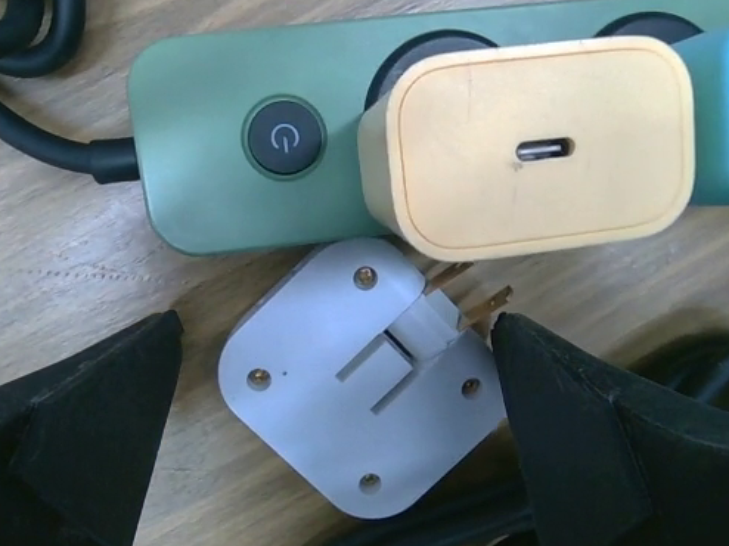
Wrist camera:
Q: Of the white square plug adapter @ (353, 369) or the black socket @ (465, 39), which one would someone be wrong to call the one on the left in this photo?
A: the black socket
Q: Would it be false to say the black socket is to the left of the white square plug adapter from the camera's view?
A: yes
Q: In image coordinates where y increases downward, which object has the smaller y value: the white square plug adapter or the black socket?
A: the black socket
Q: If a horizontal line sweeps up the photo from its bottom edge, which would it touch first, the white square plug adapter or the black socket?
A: the white square plug adapter
